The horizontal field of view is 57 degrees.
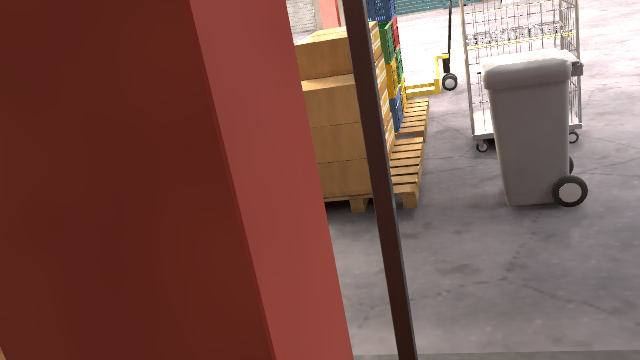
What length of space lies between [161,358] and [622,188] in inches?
137.70

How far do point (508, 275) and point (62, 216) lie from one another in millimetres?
2548

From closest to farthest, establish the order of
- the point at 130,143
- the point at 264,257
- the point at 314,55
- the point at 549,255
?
the point at 130,143
the point at 264,257
the point at 549,255
the point at 314,55

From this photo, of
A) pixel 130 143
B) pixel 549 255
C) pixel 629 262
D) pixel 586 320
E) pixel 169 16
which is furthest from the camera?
pixel 549 255

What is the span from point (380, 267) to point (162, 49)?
2.71 metres

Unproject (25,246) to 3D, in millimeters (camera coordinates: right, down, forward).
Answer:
(-388, 88, 773)

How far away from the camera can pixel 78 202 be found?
0.73 meters

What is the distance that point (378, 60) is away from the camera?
443.8 centimetres

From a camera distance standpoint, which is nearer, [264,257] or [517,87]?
[264,257]

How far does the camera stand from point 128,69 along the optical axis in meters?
0.65

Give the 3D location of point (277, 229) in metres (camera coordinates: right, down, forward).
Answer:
(-0.059, 0.069, 0.814)

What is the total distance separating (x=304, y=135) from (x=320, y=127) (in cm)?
285.7

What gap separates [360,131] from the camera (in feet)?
12.46

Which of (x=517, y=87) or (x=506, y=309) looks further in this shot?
(x=517, y=87)

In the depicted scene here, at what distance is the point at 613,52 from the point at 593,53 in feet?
0.76

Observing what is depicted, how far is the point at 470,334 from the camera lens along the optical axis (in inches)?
99.58

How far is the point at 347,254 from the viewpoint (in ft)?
11.27

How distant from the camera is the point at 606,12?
1030.9 cm

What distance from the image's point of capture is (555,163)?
344.3cm

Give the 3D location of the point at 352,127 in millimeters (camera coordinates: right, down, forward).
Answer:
(210, -340, 3798)

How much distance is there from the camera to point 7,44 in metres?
0.67

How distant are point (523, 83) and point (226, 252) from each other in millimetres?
2923

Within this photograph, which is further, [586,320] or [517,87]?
[517,87]
